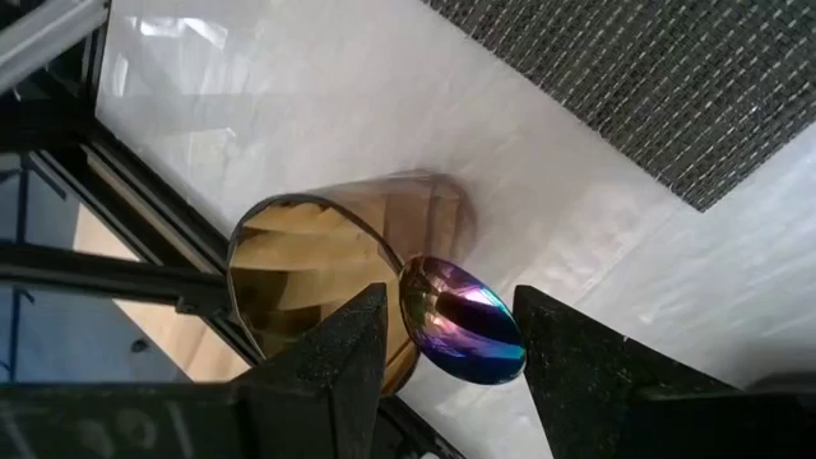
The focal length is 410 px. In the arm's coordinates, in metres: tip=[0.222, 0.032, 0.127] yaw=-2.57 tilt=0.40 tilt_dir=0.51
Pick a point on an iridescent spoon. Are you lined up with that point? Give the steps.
Iridescent spoon: at (460, 324)
Where the gripper would land: (453, 303)
Offset right in the image: about 0.004 m
Offset up in the image: about -0.003 m
Image right, in the arm's axes = (cos(yaw), sin(yaw)) = (cos(-2.57), sin(-2.57)) = (-0.841, -0.541)
Image up, in the arm's axes = (-sin(yaw), cos(yaw)) = (0.541, -0.841)
Move = offset right * image right + offset up * image up = 0.004 * (-0.841, -0.541) + (-0.003) * (0.541, -0.841) = (-0.005, 0.000) m
Target = tip + move = (0.222, 0.032) + (-0.005, 0.000) = (0.217, 0.032) m
Length of the move = sqrt((-0.005)^2 + 0.000^2) = 0.005 m
Lined up (within 0.02 m)? 0.005 < 0.02, so yes
